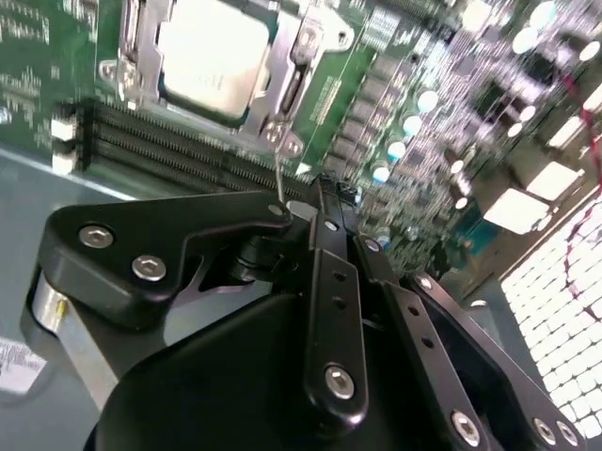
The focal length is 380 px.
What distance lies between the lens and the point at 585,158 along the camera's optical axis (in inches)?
6.28

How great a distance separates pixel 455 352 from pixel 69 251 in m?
0.094

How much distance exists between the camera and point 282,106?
0.567 ft

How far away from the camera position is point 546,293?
0.511 feet

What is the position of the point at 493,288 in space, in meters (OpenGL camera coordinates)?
(0.097, -0.033, -0.185)

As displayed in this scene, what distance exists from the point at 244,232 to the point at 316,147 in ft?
0.327

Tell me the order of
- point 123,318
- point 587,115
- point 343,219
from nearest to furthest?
point 123,318, point 343,219, point 587,115

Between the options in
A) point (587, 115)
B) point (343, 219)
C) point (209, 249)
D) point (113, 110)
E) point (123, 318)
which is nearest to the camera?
point (123, 318)

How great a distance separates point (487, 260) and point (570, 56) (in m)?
0.099

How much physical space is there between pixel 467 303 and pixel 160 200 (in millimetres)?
171

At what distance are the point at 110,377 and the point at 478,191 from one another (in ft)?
0.577

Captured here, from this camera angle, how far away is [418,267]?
0.231 meters

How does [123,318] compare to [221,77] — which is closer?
[123,318]

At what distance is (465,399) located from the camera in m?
0.071

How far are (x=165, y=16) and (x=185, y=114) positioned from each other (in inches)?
1.68

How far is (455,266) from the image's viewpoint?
0.200 metres

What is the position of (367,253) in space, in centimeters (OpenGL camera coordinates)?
(2.1, -0.9, -11.7)

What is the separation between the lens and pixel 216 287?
10.4 centimetres

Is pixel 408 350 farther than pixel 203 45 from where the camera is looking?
No

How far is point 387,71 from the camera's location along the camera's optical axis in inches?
6.18

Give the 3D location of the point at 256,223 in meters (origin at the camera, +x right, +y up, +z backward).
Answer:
(-0.012, 0.000, -0.102)

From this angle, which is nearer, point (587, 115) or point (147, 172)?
point (587, 115)

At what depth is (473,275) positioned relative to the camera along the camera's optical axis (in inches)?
7.86
